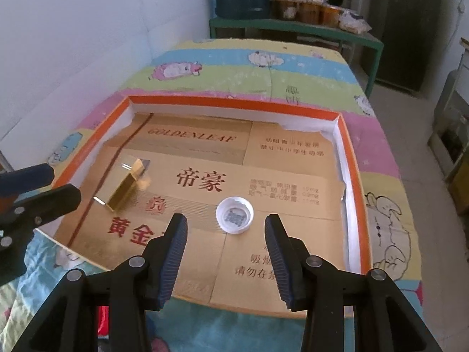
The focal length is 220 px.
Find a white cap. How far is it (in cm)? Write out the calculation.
Pixel: (234, 211)
Endpoints: (216, 215), (253, 215)
Apparent span = 253 - 216 = 37 px
True span: about 3.1 cm
Depth = focal length * true span / apparent span = 220 * 3.1 / 37 = 18.4 cm
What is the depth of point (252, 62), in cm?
44.4
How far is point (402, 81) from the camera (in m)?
1.454
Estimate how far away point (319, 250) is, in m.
0.162
